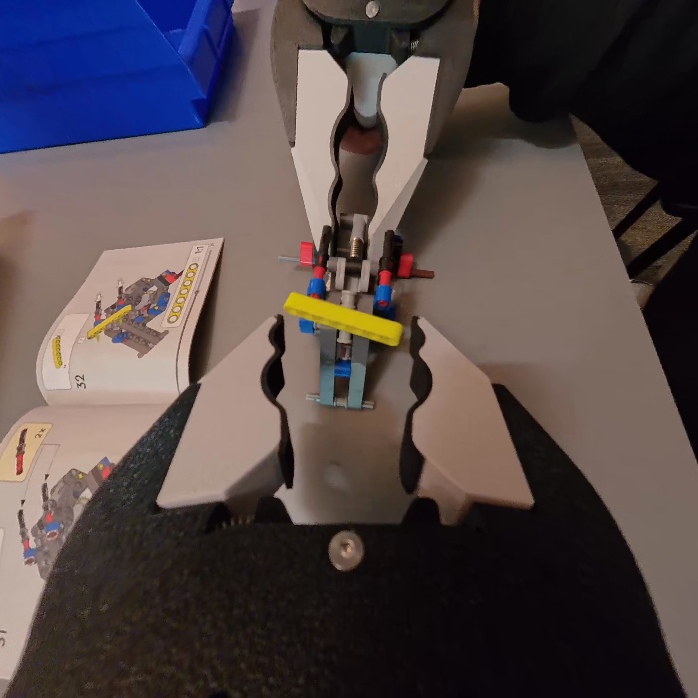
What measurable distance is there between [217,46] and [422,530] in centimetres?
41.7

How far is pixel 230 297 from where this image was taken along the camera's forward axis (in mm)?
212

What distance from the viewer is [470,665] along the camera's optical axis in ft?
0.127

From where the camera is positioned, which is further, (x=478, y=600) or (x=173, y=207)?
(x=173, y=207)

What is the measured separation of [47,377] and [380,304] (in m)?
0.219

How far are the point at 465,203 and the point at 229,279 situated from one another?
18.3cm

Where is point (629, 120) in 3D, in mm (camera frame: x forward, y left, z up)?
(199, -191, 155)

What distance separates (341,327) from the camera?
5.20 inches

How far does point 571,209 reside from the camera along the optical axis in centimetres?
20.2

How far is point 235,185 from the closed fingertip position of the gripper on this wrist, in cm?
18.8

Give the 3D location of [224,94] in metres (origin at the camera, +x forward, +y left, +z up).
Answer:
(0.303, 0.129, 0.263)

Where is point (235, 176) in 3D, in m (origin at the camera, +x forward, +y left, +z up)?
(0.256, 0.099, 0.151)

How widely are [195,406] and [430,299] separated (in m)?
0.153

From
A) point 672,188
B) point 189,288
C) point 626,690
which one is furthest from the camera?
point 672,188

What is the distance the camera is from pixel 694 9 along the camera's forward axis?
0.509 ft

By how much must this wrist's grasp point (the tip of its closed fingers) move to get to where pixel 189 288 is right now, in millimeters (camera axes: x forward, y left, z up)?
(56, 113, 29)

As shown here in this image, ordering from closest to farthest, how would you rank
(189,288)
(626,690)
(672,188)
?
(626,690) → (189,288) → (672,188)

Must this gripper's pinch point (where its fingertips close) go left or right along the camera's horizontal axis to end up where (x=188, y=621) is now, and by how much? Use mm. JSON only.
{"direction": "left", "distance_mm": 23}

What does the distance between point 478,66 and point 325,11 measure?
0.128m

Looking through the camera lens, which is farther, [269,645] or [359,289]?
[359,289]

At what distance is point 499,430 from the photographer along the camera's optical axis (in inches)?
3.04

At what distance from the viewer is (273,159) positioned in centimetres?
25.9

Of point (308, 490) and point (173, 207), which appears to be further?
point (173, 207)

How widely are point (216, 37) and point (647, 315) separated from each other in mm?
431

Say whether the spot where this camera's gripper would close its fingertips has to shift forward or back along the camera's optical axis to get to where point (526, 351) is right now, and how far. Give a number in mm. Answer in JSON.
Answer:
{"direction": "forward", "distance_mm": 19}

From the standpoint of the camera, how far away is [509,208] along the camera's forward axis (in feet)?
0.684

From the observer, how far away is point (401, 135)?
0.142 meters
